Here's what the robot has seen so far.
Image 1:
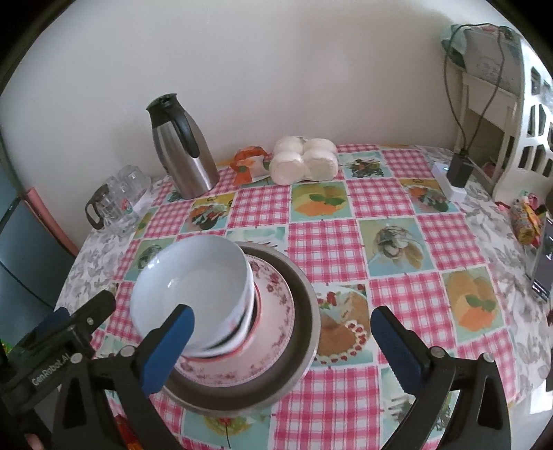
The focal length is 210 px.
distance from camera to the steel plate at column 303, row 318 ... 227 mm.
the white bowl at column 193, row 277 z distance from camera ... 193 mm.
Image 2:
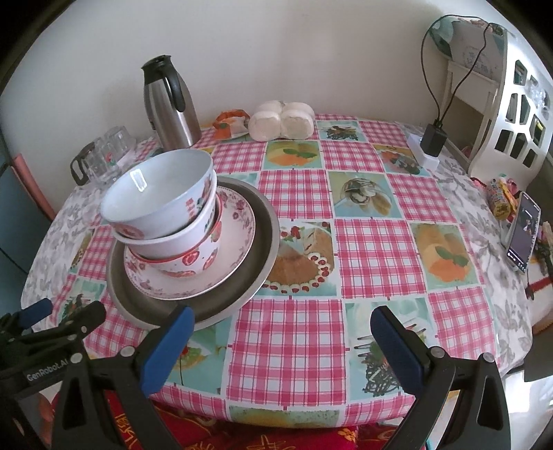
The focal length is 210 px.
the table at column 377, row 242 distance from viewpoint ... 281 mm.
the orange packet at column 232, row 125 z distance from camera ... 453 mm.
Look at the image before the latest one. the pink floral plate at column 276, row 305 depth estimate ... 259 mm.
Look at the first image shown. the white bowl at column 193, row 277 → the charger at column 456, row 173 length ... 500 mm.
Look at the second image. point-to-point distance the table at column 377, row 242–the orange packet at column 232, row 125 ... 423 mm.
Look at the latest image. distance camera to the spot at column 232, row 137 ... 465 mm.
